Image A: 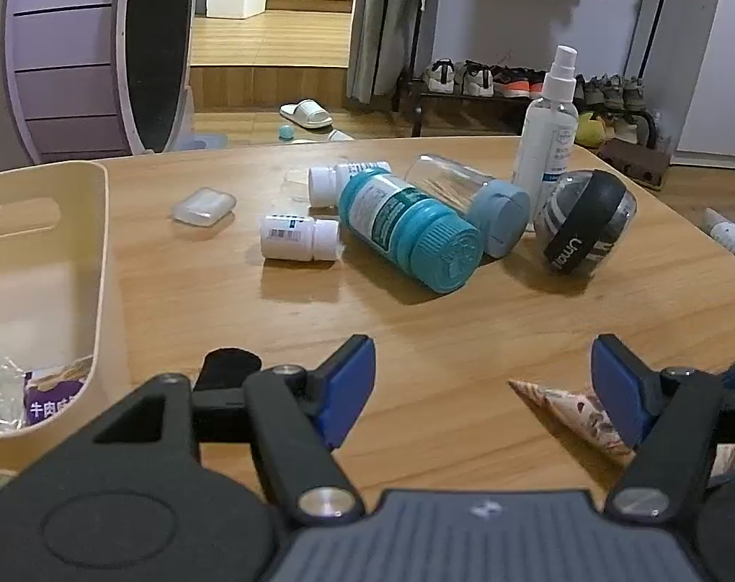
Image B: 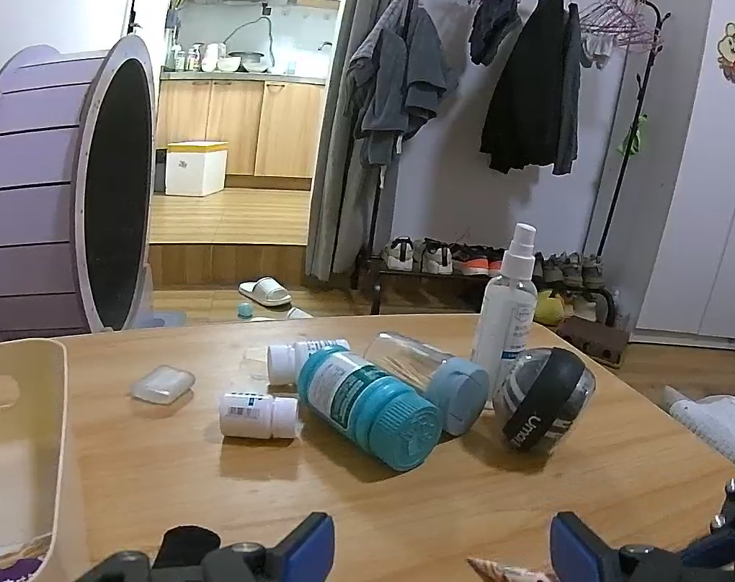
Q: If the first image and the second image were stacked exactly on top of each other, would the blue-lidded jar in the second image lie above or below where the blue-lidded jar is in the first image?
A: Below.
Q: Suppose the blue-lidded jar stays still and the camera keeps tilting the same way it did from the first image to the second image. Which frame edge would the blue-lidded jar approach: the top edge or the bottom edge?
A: The bottom edge.
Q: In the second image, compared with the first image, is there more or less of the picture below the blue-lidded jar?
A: Less.
